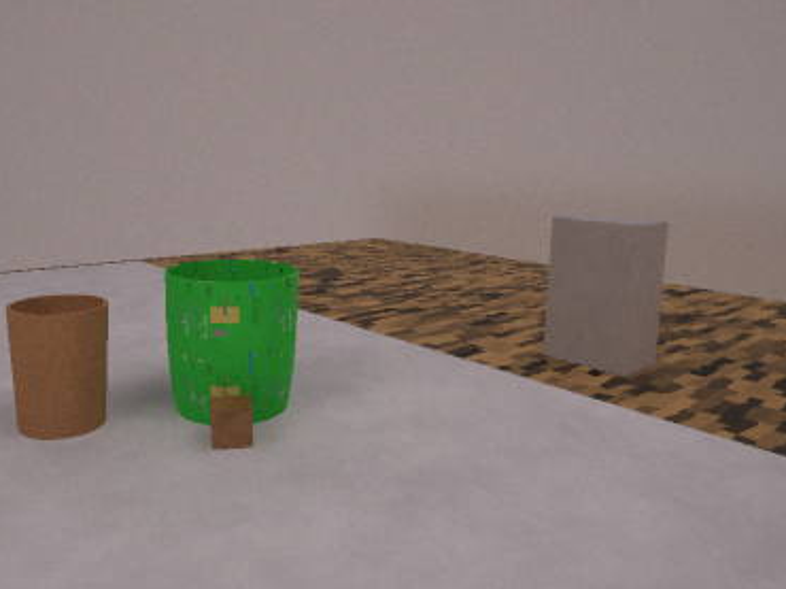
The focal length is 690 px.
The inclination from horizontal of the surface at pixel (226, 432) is 90 deg.
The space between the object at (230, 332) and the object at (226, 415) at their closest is 0.007 metres.
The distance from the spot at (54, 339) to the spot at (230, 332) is 0.103 metres.
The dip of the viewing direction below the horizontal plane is 12 deg.
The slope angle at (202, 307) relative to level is 90 deg.
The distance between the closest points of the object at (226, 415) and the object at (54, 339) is 0.071 metres.
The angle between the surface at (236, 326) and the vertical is 1 deg.
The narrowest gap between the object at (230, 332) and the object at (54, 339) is 0.036 metres.
